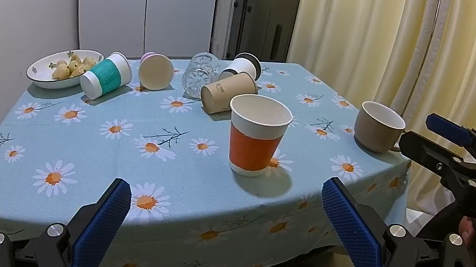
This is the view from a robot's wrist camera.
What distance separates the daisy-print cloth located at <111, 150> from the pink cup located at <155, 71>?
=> 21cm.
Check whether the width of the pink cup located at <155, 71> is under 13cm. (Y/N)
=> Y.
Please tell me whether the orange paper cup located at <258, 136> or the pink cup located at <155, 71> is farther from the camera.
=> The pink cup.
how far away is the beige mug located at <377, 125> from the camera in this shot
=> 37cm.
